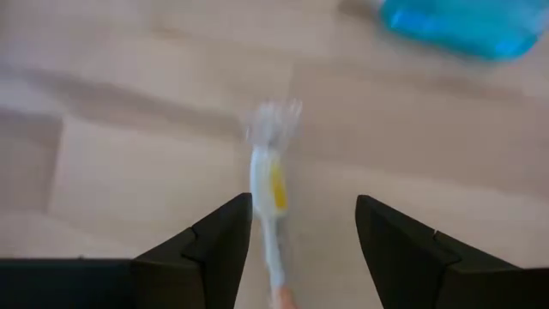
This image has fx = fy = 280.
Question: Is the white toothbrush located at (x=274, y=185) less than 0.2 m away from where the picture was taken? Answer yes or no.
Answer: Yes

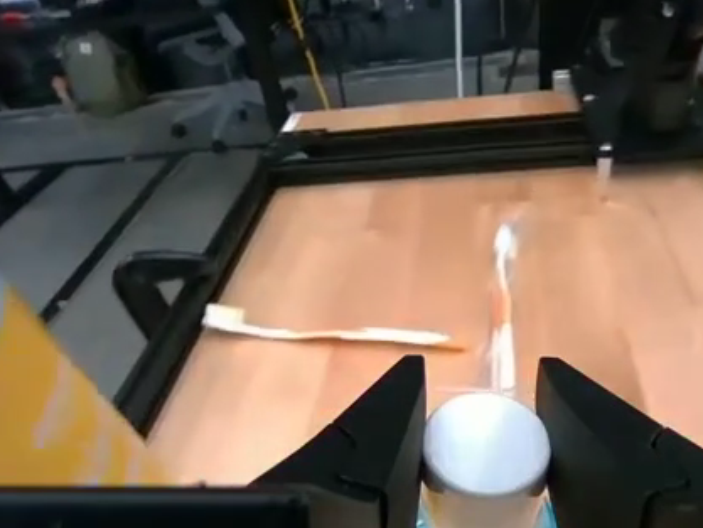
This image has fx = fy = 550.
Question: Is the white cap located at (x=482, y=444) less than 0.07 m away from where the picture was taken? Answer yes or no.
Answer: No

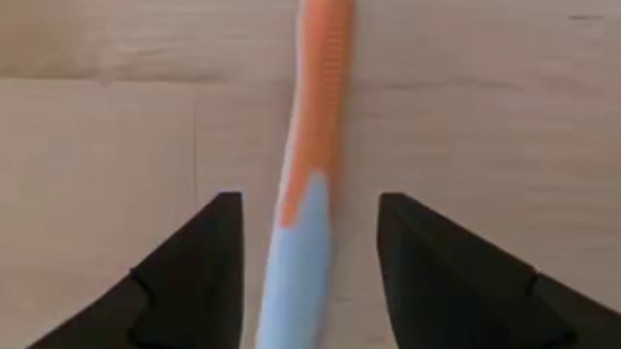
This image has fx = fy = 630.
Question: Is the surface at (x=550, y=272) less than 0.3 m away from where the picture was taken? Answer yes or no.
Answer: Yes

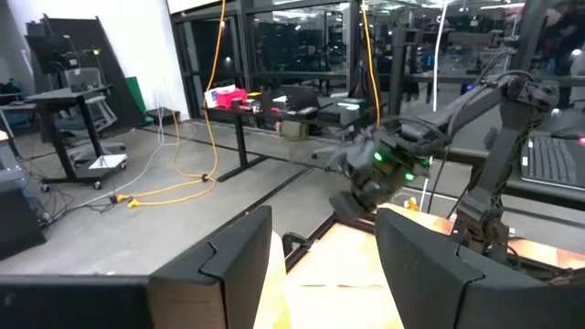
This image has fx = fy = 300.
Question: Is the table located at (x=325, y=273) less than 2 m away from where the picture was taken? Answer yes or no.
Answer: Yes

